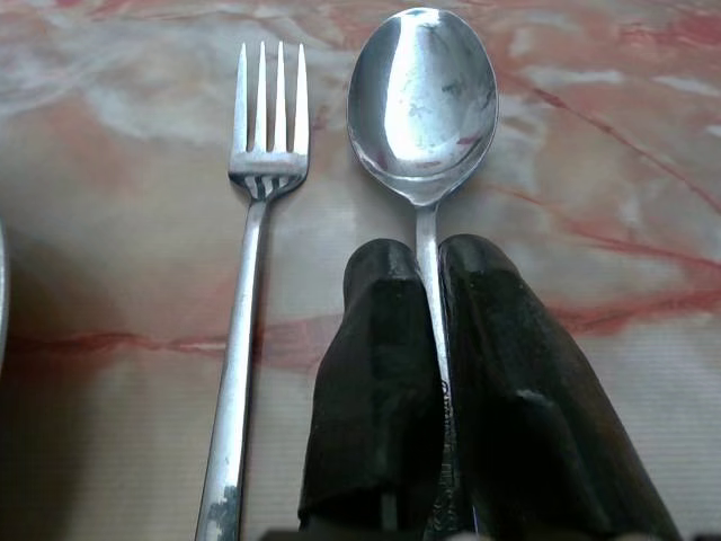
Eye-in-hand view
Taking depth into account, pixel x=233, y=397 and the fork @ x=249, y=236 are 0.04 m apart.
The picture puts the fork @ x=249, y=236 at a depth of 0.11 m.
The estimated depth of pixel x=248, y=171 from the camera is 0.13 m.
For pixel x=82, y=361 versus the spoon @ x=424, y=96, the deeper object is the spoon @ x=424, y=96.
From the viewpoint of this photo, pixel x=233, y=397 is 0.09 m away.
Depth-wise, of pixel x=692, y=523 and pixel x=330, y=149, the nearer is pixel x=692, y=523.
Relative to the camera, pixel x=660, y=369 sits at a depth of 0.10 m.
